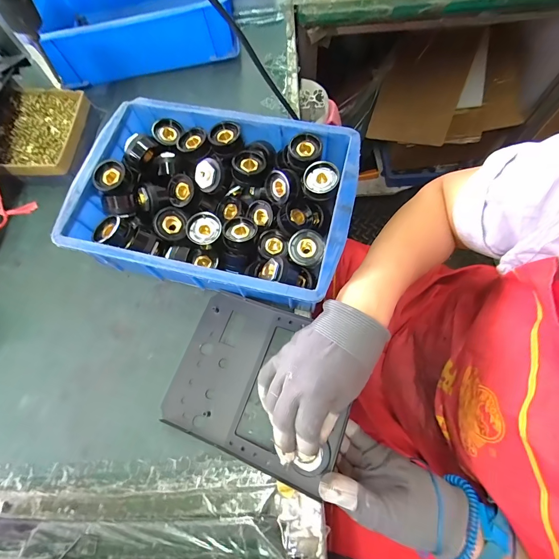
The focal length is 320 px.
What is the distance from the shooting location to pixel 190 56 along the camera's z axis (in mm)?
513

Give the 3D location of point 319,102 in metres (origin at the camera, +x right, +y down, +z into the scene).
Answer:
(0.064, -0.284, 0.521)

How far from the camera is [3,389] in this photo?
36.3cm

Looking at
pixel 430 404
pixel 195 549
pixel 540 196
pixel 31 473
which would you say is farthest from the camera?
pixel 430 404

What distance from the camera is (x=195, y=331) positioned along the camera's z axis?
14.81 inches

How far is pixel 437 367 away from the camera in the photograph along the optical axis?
44.0 centimetres

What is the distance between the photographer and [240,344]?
1.196 ft

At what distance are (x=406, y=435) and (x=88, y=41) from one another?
743mm

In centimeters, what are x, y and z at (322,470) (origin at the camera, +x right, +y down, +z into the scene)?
(3.9, 16.9, 28.8)

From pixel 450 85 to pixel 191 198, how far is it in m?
1.039

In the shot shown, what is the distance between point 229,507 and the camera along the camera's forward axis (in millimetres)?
313

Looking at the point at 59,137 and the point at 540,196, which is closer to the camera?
the point at 540,196

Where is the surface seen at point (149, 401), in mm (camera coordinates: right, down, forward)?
(-141, 132, 351)

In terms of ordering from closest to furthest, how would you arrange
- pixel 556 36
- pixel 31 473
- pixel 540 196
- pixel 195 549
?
pixel 540 196 < pixel 195 549 < pixel 31 473 < pixel 556 36

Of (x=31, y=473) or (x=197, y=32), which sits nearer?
(x=31, y=473)

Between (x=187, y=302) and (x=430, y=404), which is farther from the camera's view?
(x=430, y=404)

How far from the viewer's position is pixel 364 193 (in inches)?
46.05

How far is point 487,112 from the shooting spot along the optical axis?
2.919 feet

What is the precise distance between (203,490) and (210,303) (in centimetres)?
19.0

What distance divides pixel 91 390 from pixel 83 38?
0.484 m

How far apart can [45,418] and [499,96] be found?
1190 mm

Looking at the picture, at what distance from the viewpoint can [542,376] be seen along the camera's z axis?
24.8 cm

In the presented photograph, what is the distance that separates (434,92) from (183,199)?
103.5 cm
